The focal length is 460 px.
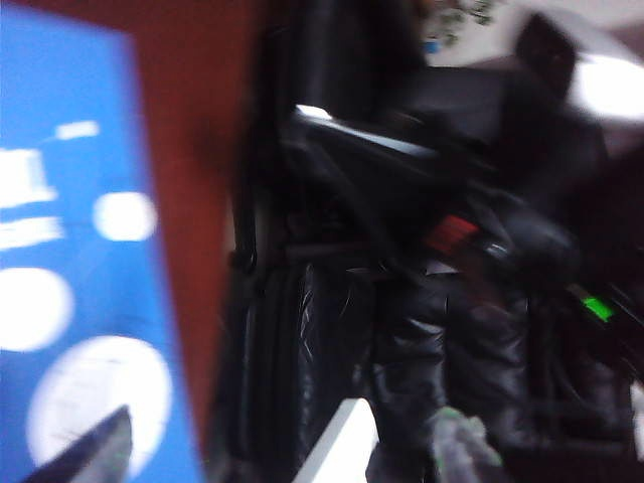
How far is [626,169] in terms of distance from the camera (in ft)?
0.75

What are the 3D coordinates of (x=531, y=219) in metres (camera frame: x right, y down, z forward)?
(0.102, -0.012, 0.233)

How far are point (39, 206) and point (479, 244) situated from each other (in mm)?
177

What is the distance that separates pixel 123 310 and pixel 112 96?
0.09 metres

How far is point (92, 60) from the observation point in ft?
0.62

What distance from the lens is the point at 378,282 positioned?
138.5 cm

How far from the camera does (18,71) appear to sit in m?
0.16

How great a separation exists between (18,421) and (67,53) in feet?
0.45

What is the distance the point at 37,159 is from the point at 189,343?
0.13 m

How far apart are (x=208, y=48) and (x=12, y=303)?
0.20 meters

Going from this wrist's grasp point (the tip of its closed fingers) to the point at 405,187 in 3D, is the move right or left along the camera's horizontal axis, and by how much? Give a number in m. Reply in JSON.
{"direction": "right", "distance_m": 0.044}

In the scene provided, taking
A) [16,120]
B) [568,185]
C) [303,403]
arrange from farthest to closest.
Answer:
[303,403] > [568,185] > [16,120]

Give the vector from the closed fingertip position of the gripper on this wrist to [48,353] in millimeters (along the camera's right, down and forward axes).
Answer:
(-92, 2, 70)

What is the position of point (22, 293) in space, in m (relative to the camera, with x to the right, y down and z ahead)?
(-0.106, 0.017, 0.158)

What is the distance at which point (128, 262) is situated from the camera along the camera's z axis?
0.656 ft

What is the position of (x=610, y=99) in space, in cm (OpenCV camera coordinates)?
(12.0, -6.2, 19.6)

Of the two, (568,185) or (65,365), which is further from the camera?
(568,185)

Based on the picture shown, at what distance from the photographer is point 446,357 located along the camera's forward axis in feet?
4.29

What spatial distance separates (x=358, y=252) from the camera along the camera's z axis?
1.24 meters

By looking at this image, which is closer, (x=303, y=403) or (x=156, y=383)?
(x=156, y=383)

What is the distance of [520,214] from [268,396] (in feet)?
2.80

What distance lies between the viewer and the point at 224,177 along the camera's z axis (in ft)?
0.98

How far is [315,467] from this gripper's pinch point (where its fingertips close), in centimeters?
36.3

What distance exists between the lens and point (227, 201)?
0.979 feet

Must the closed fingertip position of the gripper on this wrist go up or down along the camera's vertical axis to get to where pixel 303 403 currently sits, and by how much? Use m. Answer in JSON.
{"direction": "down", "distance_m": 0.297}

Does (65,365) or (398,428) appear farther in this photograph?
(398,428)

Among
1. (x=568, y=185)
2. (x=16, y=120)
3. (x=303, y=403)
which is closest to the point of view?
(x=16, y=120)
